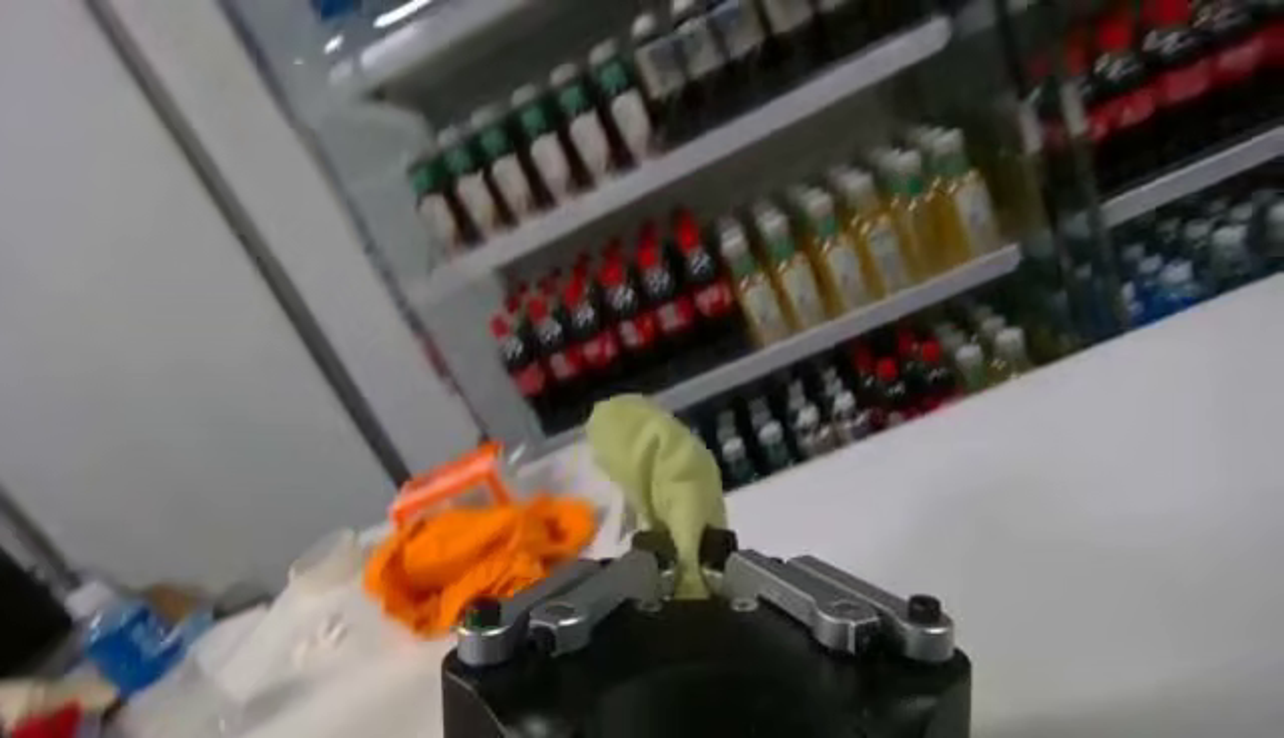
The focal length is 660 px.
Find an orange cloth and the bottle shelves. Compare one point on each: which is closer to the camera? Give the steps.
Orange cloth: at (476, 554), depth ≈ 71.1 cm
Bottle shelves: at (805, 241), depth ≈ 112.0 cm
Comparison: 71.1 < 112.0
Closer to the camera: orange cloth
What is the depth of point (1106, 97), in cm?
98.5
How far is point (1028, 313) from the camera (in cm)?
111.6
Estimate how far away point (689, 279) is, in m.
1.113
